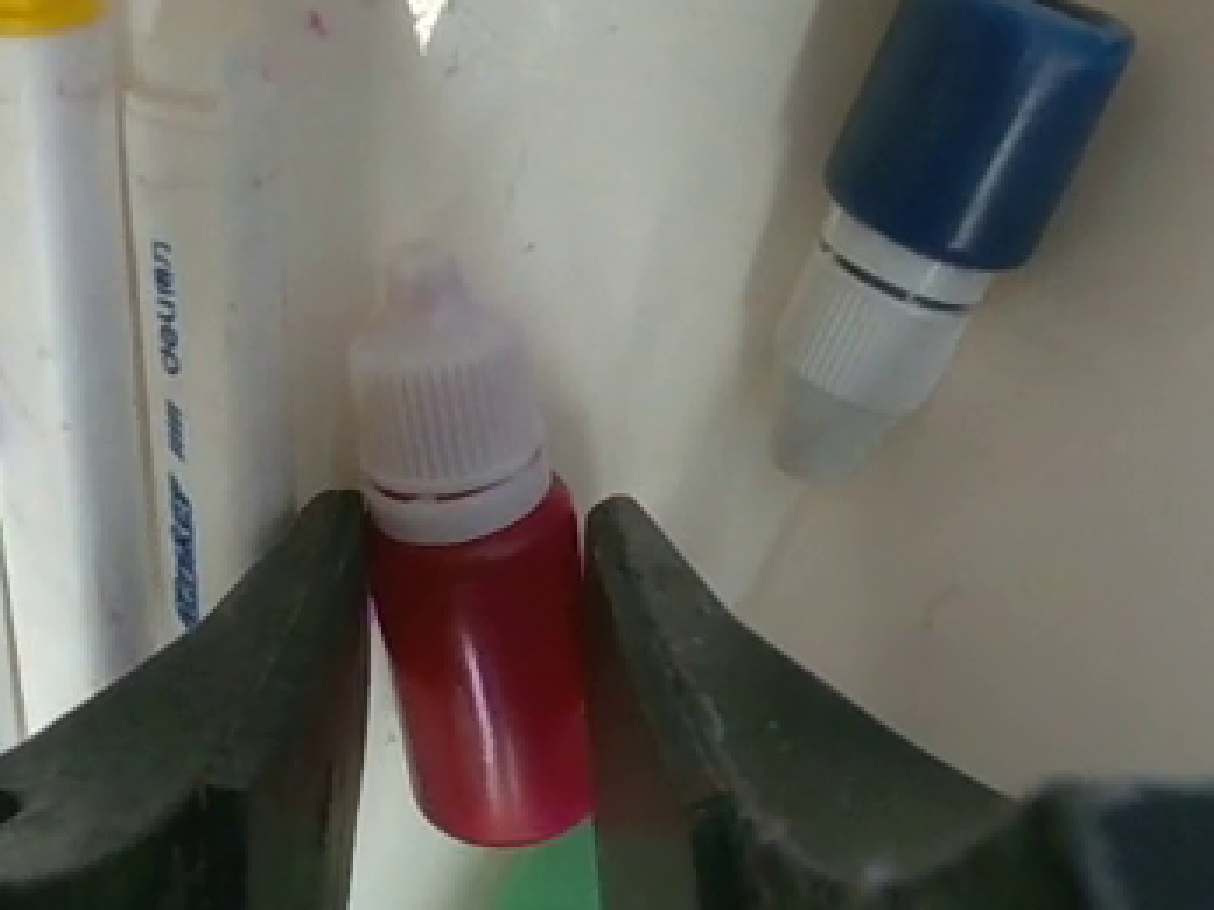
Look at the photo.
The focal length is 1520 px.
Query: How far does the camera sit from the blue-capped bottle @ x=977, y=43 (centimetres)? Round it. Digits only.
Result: 12
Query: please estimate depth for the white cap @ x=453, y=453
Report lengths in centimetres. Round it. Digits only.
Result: 13
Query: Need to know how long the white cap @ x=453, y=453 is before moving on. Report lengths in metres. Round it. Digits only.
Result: 0.03
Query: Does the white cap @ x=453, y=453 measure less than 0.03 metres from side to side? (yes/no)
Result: yes
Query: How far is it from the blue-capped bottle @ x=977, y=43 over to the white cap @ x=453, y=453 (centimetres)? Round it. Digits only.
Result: 6
